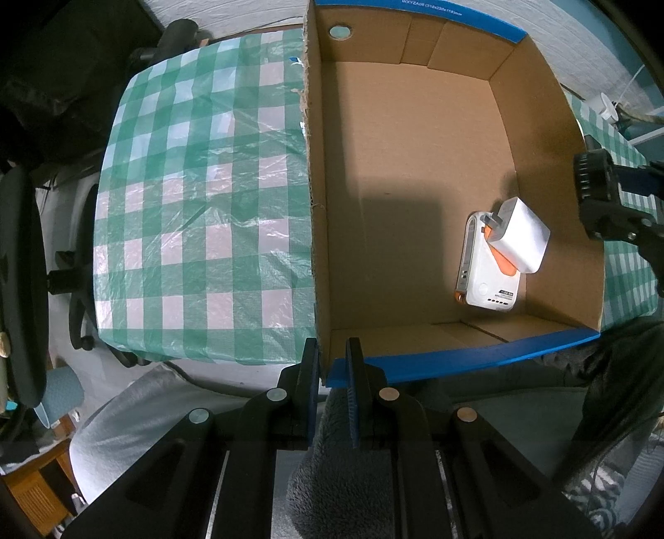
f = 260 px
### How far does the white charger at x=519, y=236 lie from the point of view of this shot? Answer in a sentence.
The scene depth at the white charger at x=519, y=236 is 17.0 centimetres.

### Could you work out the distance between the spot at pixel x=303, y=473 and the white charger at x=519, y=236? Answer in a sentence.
The distance from the spot at pixel x=303, y=473 to the white charger at x=519, y=236 is 25.3 centimetres.

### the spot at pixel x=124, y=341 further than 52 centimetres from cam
no

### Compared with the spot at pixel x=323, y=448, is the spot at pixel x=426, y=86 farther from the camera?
yes

